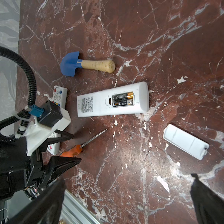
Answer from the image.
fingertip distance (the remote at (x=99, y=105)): 18.7 cm
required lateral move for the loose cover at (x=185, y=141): Right
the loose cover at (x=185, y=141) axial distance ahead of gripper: 8.8 cm
